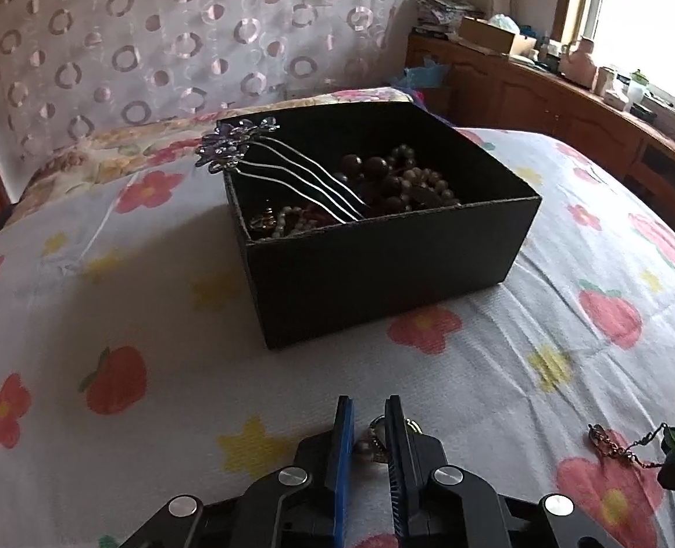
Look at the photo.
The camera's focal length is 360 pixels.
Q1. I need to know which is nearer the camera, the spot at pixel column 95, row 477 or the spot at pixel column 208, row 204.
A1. The spot at pixel column 95, row 477

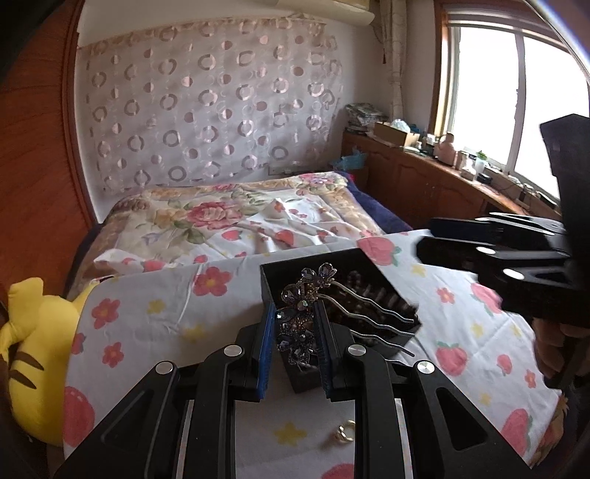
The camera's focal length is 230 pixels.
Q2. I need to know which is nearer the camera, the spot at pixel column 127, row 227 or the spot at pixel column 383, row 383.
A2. The spot at pixel column 383, row 383

